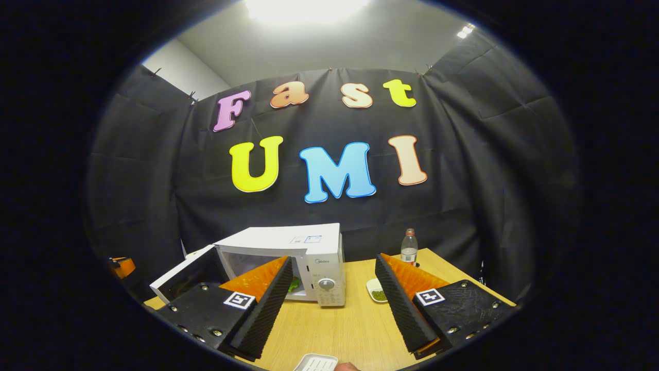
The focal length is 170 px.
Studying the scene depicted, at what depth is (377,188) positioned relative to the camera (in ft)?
2.50

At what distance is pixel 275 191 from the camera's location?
0.77 meters

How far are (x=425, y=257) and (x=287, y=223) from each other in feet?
2.22

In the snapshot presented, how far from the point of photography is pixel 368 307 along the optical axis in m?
0.35

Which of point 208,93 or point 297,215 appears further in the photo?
point 208,93

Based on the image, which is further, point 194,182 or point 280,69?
point 280,69

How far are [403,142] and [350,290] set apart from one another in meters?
0.80

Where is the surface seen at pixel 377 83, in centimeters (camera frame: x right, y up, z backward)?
(29.8, 75.9, -82.4)

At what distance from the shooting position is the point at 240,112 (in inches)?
31.37

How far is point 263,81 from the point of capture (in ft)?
2.72

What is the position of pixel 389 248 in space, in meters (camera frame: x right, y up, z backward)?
(0.288, -0.332, -0.731)

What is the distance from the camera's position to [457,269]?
406mm

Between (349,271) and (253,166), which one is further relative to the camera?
(253,166)

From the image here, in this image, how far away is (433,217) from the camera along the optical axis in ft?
2.39

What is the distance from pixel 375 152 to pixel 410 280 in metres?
0.76

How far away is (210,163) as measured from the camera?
2.537ft

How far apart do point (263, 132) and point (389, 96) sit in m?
0.78
